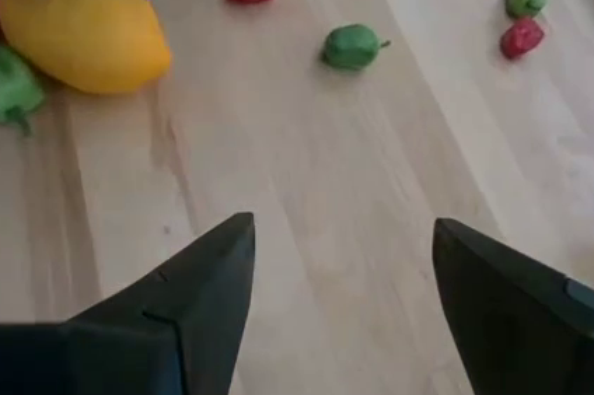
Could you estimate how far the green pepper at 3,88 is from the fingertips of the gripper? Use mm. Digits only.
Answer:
172
